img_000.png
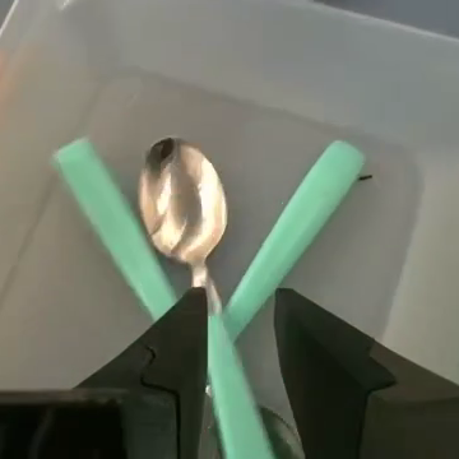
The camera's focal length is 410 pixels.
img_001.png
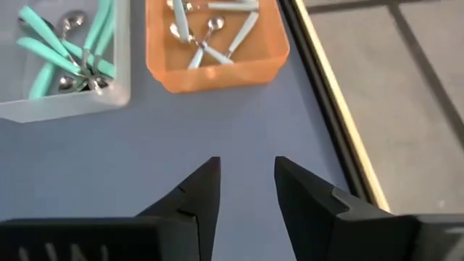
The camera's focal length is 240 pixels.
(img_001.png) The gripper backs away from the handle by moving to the right.
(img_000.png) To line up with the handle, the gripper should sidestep right.
